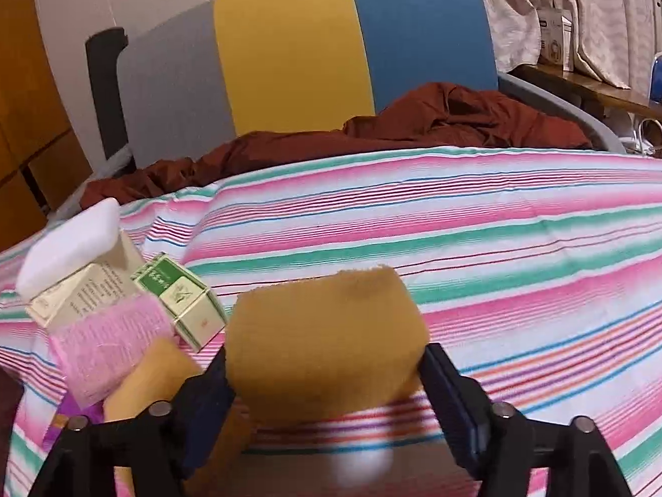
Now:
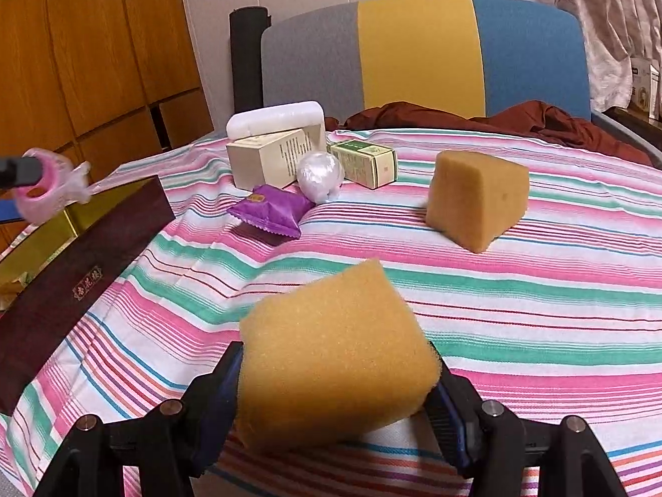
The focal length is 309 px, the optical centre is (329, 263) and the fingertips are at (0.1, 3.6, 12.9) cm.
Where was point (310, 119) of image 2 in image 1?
[97, 248]
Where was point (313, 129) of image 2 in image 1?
[109, 255]
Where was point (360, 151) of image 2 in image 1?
[162, 298]
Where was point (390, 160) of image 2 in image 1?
[206, 309]
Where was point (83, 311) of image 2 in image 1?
out of view
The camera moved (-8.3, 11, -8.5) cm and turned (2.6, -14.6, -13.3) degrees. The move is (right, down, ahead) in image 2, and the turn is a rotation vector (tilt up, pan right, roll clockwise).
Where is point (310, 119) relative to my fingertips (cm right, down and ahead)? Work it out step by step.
Same point in image 1: (97, 248)
Lens distortion: significant, but it mostly cancels in the depth
Corrected for the turn = (97, 248) rotated by (-2.6, 14.6, 13.3) degrees = (209, 226)
Shift in y = 226 - 119 = 107 px
Pixels from centre = 226 - 263 = -37 px
Depth = (focal length · move down - pixels from centre · move ahead) / shift = (309 · 11 - (-37) · (-8.5)) / 107 = (3399 - 314.5) / 107 = 3084.5 / 107 = 28.8 cm
Right of the camera ≈ -2.0 cm
Down from the camera ≈ -14.6 cm
From the fingertips = (right, down, depth) - fingertips = (-2.0, -14.6, 28.8) - (0.1, 3.6, 12.9) = (-2.1, -18.2, 15.9) cm
Between the fingers? no
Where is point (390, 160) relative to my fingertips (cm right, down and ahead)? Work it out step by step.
Same point in image 1: (206, 309)
Lens distortion: small
Corrected for the turn = (206, 309) rotated by (-2.6, 14.6, 13.3) degrees = (281, 301)
Shift in y = 301 - 160 = 141 px
Pixels from centre = 301 - 263 = 38 px
Depth = (focal length · move down - pixels from centre · move ahead) / shift = (309 · 11 - 38 · (-8.5)) / 141 = (3399 - (-323)) / 141 = 3722 / 141 = 26.4 cm
Right of the camera ≈ 5.5 cm
Down from the camera ≈ -9.3 cm
From the fingertips = (right, down, depth) - fingertips = (5.5, -9.3, 26.4) - (0.1, 3.6, 12.9) = (5.4, -12.9, 13.5) cm
Between the fingers? no
